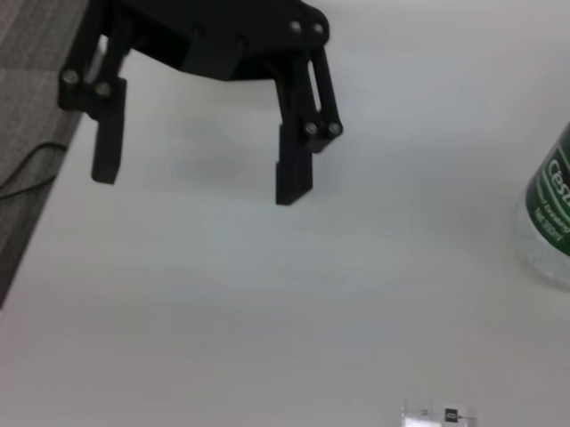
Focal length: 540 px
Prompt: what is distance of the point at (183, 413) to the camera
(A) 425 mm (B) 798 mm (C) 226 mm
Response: C

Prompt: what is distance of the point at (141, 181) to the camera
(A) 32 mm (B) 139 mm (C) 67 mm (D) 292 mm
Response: D

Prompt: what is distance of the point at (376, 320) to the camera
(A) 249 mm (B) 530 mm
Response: A

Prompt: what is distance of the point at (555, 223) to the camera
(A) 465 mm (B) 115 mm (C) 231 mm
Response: C

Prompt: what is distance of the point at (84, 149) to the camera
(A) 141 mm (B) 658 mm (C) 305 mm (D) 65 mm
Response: C

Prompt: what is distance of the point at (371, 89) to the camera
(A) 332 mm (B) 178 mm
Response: A

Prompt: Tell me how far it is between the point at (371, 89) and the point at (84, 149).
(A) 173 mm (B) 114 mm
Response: A

